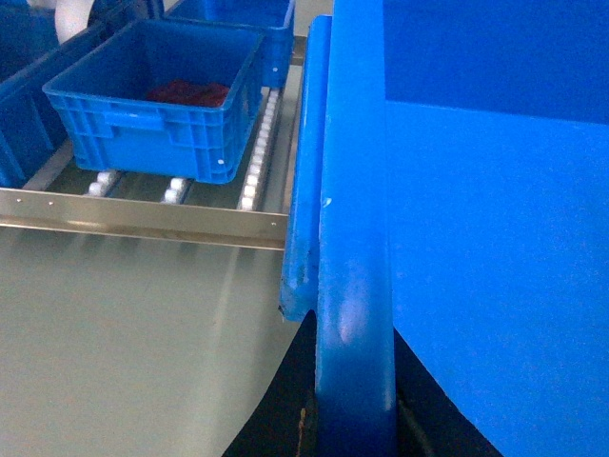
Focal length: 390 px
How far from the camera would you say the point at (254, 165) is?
34.2 inches

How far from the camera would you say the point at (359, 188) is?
3.5 inches

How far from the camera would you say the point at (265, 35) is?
38.6 inches

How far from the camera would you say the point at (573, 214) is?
11.4 inches

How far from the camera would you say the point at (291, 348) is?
3.1 inches

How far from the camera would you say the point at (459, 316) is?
9.5 inches

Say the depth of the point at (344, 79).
4.1 inches

